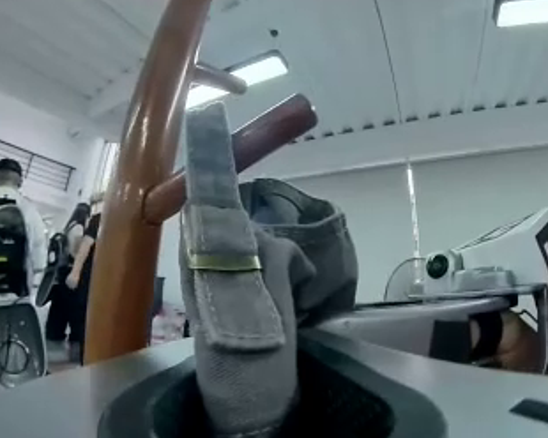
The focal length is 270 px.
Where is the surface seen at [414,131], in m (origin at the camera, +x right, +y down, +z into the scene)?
(1.619, -0.982, 2.757)

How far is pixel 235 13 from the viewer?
1485 millimetres

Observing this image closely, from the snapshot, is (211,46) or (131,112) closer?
(131,112)

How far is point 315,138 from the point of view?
333.1 centimetres

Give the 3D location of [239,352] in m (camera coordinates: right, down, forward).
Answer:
(-0.009, 0.036, 0.069)

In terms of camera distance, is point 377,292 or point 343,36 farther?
point 377,292

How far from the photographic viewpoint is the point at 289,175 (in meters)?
3.50

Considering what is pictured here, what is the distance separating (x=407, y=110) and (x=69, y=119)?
3688 mm

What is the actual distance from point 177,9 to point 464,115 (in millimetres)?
3344

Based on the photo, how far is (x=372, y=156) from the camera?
3.00m

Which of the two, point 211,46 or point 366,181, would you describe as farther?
point 366,181

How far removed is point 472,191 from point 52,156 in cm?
890.9

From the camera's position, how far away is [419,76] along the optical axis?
6.630ft

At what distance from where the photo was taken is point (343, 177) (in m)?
3.27

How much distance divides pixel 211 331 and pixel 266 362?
0.69 inches

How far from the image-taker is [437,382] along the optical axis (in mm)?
71

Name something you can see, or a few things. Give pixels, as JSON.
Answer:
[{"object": "small metal buckle", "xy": [223, 262]}]

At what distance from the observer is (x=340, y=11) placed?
1.47 metres
